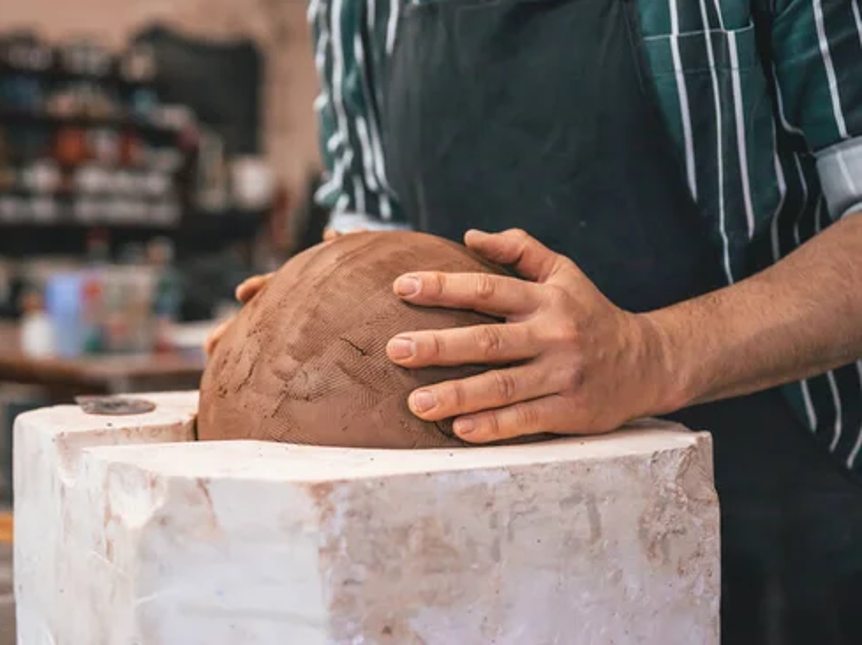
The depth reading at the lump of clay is 43 inches.
